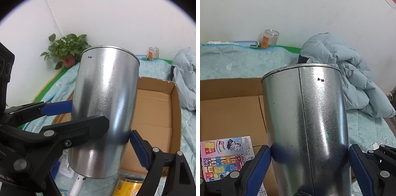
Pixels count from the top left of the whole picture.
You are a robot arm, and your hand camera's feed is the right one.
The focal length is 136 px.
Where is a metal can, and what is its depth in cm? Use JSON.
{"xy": [308, 134], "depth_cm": 10.0}
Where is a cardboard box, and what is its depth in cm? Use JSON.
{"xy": [221, 90], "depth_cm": 35.9}
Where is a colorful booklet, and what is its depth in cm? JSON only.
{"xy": [230, 156], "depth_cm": 26.9}
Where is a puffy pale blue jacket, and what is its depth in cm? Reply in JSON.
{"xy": [345, 76], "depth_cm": 54.1}
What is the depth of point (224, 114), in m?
0.358
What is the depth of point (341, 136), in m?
0.108
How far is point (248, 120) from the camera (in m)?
0.382
